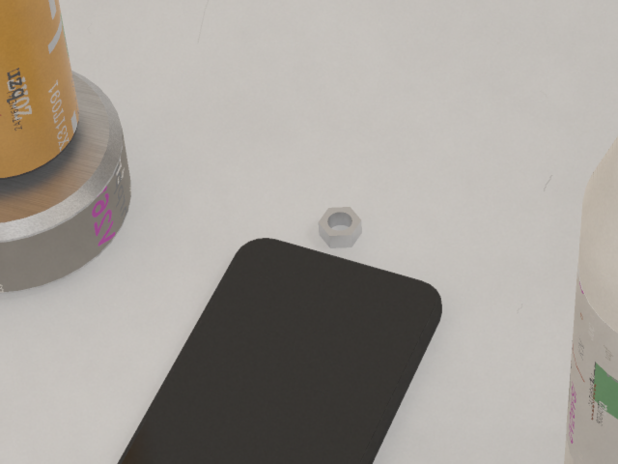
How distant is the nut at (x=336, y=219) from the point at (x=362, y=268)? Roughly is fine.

They're about 3 cm apart.

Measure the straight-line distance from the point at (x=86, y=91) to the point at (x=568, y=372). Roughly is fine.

Estimated: 19 cm.

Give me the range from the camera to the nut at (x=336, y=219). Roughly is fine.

About 74 cm.

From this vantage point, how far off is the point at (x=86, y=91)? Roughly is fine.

Roughly 74 cm.

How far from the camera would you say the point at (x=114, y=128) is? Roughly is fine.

It's roughly 73 cm from the lens.

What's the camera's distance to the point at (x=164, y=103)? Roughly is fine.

Approximately 79 cm.

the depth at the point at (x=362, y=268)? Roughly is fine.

The point at (x=362, y=268) sits about 72 cm away.

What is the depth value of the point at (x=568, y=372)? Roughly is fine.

About 70 cm.

